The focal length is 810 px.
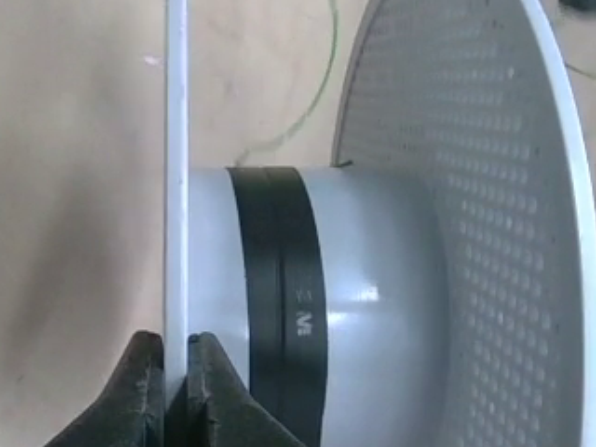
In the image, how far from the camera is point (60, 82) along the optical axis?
13.38 inches

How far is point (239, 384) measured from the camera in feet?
0.375

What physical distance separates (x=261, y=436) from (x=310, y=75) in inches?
14.26

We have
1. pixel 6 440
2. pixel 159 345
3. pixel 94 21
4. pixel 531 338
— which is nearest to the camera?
pixel 159 345

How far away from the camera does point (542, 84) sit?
16.1 centimetres

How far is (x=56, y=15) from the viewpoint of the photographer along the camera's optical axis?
1.108ft

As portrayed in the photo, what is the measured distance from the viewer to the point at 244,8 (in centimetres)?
40.9

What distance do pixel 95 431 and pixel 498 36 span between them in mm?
123

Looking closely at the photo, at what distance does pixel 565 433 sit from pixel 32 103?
0.260 metres

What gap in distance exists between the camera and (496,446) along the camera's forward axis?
16.2 centimetres

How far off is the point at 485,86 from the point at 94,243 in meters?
0.218

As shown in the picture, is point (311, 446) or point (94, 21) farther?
point (94, 21)

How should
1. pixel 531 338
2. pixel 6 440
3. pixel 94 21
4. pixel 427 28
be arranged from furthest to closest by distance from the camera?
pixel 94 21 → pixel 6 440 → pixel 427 28 → pixel 531 338

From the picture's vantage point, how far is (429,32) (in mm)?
205

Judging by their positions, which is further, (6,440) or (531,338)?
(6,440)

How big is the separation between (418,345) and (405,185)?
0.138ft

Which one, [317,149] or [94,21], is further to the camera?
[317,149]

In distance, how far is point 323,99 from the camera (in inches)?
17.58

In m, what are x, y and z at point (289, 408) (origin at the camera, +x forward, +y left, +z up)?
(0.177, 0.002, -0.041)

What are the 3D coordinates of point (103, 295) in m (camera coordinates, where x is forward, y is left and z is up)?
(0.356, 0.088, -0.032)

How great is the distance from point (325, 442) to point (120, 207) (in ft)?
0.675

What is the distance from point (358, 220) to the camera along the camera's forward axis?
193mm

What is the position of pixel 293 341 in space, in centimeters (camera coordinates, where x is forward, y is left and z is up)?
(17.7, 0.2, -2.6)
